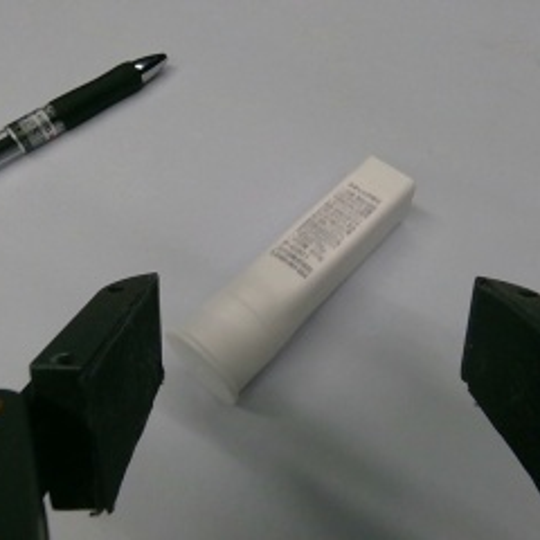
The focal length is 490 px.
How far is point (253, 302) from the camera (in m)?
0.131
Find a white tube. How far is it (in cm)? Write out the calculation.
Position in the image: (228, 343)
Opposite edges: (270, 245), (323, 298)
Span in the image = sqrt((323 - 270)^2 + (298 - 245)^2) = 75 px
Real span ≈ 2.1 cm
Distance from the camera = focal length * real span / span in the image = 490 * 2.1 / 75 = 13.7 cm
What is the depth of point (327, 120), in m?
0.200
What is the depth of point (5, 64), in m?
0.222
